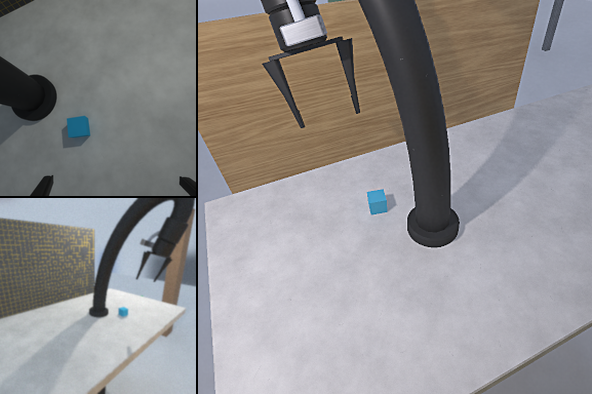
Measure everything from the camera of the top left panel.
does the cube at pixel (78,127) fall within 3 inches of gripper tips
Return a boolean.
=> False
